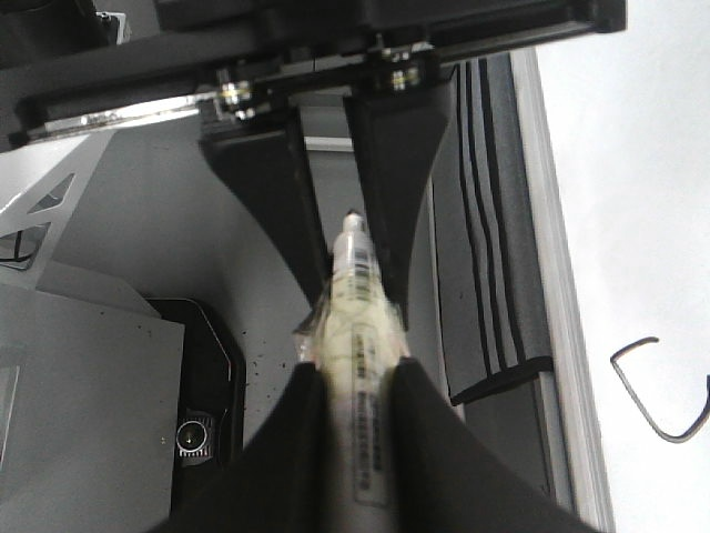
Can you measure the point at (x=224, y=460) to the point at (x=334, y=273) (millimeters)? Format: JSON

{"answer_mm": 892}

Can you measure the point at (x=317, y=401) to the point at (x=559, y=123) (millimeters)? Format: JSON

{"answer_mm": 329}

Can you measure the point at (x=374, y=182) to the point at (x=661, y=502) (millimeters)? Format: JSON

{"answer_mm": 245}

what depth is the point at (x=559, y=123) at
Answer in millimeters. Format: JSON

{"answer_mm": 369}

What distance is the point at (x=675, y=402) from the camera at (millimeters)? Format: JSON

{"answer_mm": 277}

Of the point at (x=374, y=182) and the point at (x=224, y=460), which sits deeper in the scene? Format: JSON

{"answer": "point at (x=224, y=460)"}

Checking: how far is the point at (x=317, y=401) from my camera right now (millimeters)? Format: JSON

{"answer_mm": 95}

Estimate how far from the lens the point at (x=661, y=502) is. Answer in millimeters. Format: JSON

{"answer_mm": 272}

